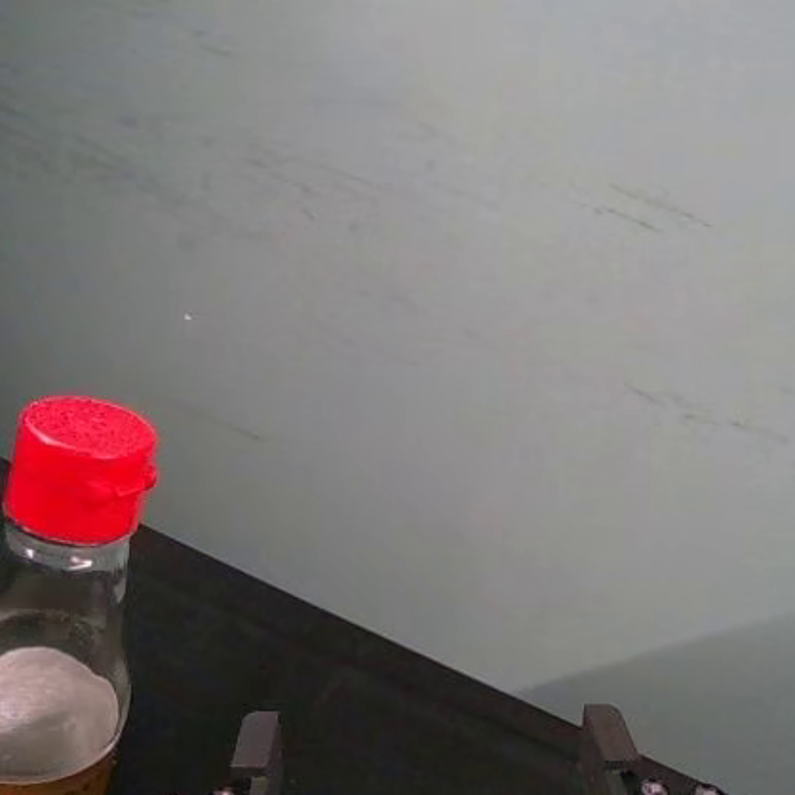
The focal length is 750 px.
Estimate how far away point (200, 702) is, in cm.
33.9
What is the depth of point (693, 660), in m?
0.708
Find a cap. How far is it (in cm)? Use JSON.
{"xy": [82, 474], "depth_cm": 15.4}
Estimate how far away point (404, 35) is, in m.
0.609
